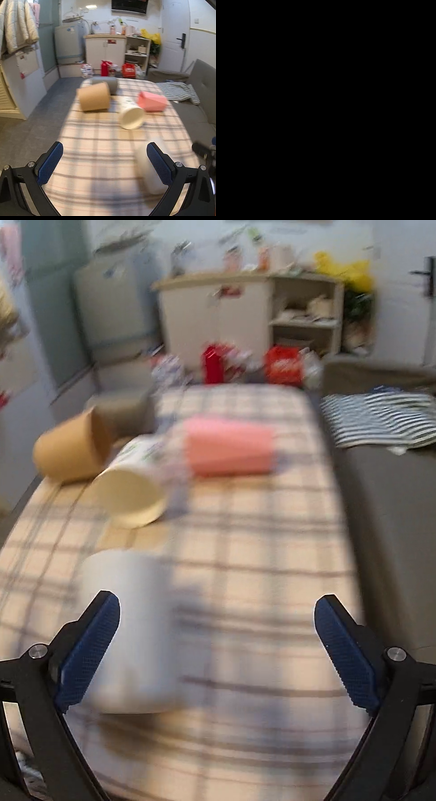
Camera distance of the floor at [28, 135]?
roughly 31.2 in

Please tell me the depth of the fridge at [68, 45] as seen from the camera.
roughly 59.0 in

Which is the more distant of the spot at pixel [30, 48] and the spot at pixel [97, 63]?
the spot at pixel [97, 63]

